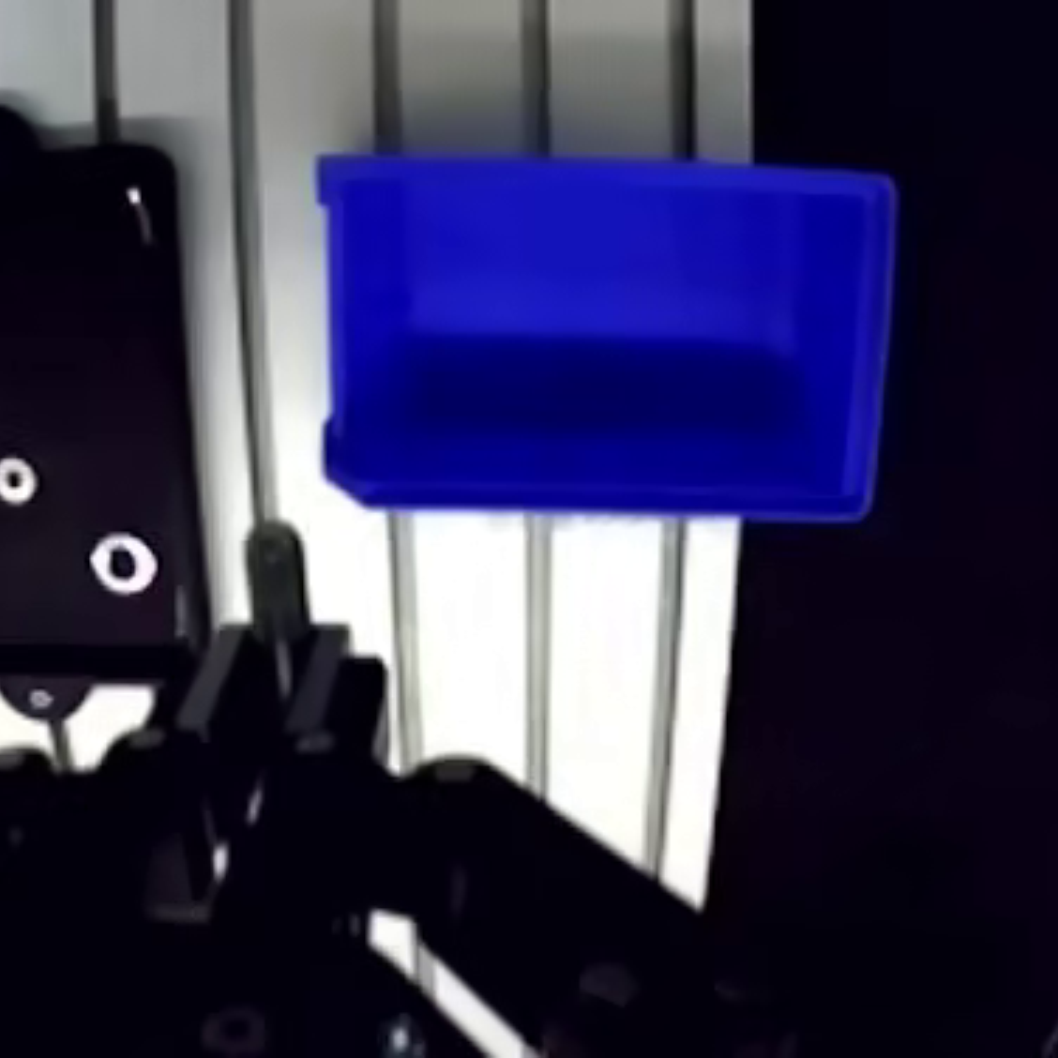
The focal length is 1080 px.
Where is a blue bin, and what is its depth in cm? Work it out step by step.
Pixel: (612, 316)
Edge pixels: (334, 329), (885, 345)
Apparent size = √((885 - 334)² + (345 - 329)²) = 551 px
True size ≈ 17.0 cm
Distance from the camera = focal length · true size / apparent size = 1080 · 17.0 / 551 = 33.3 cm
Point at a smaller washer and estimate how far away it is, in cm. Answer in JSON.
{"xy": [12, 476], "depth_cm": 38.1}
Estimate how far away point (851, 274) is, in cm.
30.3
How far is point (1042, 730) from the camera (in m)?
1.508
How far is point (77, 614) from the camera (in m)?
0.401
